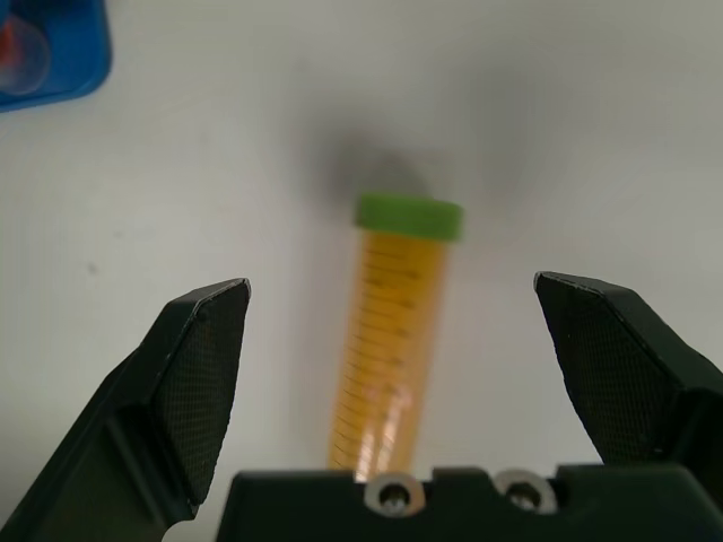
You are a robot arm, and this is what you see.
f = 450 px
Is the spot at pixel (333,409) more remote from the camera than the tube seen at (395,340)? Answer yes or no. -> Yes
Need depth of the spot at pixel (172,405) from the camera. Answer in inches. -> The spot at pixel (172,405) sits about 2.6 in away.
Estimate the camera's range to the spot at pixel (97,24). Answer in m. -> It's 0.154 m away.
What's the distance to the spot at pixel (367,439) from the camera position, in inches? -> Approximately 5.6 in.
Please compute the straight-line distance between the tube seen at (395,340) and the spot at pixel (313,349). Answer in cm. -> Around 3.9 cm.
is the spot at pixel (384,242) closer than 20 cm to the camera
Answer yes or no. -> Yes
